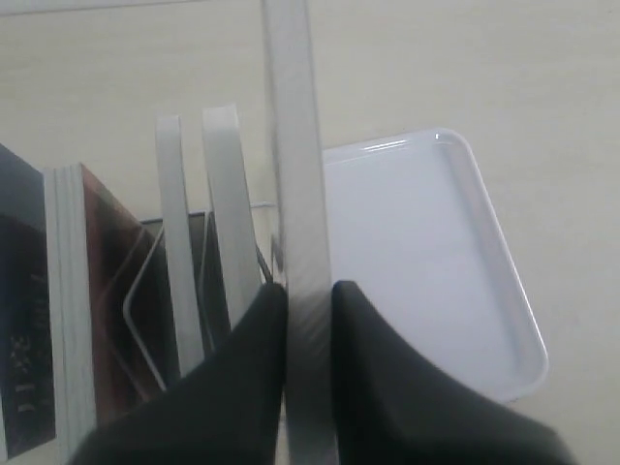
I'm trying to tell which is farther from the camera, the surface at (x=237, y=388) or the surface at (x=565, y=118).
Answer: The surface at (x=565, y=118) is the farther one.
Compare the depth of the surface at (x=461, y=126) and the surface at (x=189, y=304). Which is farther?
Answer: The surface at (x=461, y=126) is the farther one.
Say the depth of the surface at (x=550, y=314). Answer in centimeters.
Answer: I'd say 45.2 cm.
